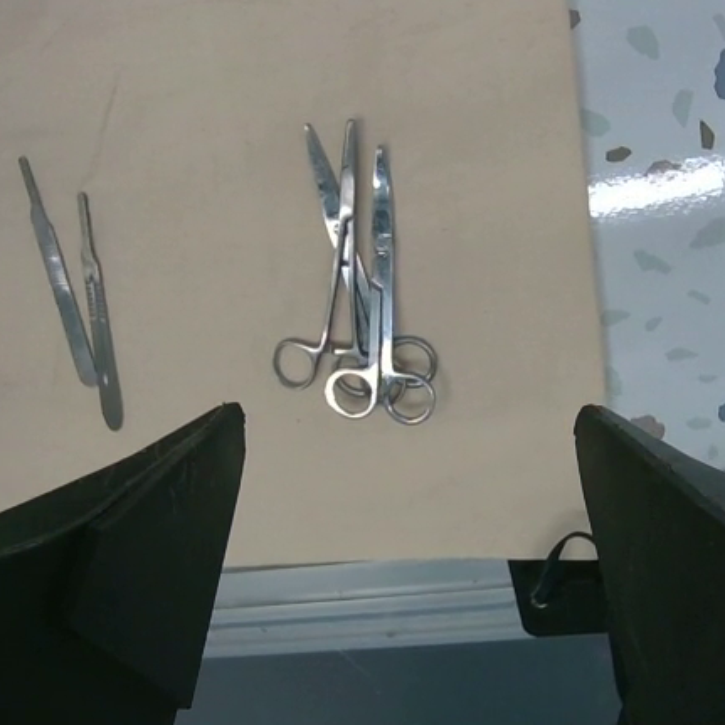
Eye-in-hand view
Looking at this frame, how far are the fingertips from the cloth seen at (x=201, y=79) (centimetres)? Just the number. 22
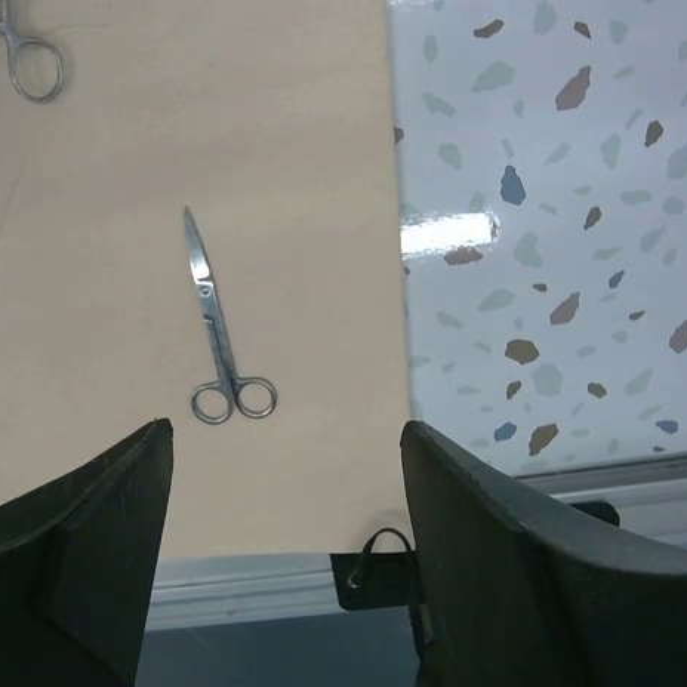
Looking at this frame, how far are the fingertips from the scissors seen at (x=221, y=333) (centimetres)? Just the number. 21
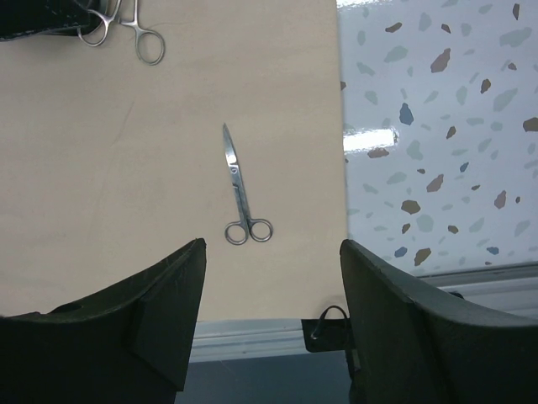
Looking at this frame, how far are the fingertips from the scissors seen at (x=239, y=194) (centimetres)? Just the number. 21
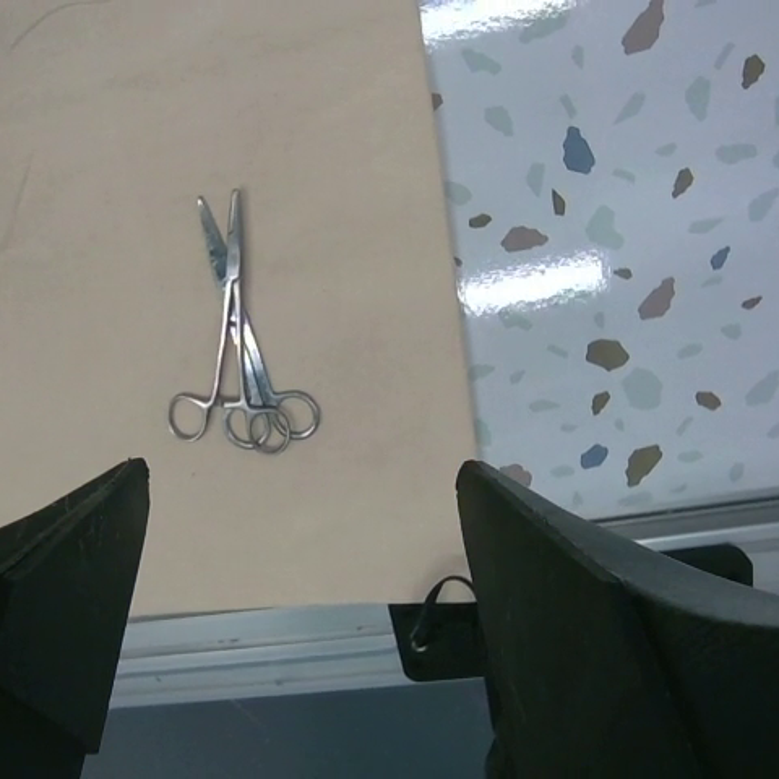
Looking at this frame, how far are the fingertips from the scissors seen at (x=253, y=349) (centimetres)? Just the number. 20
